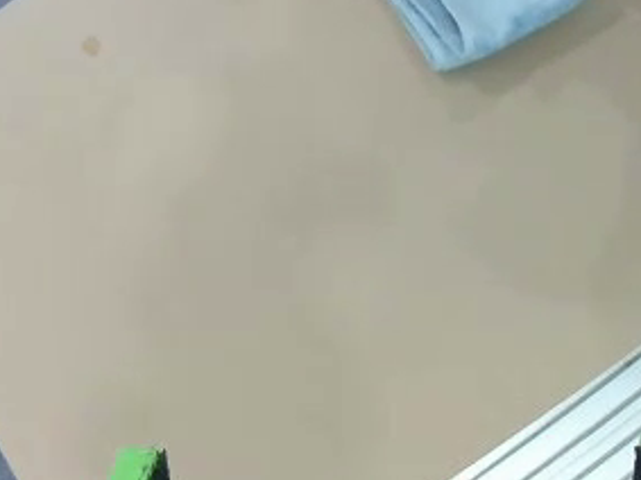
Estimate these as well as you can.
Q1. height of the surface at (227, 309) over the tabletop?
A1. ~0.0 inches

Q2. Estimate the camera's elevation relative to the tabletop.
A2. ~25.9 inches

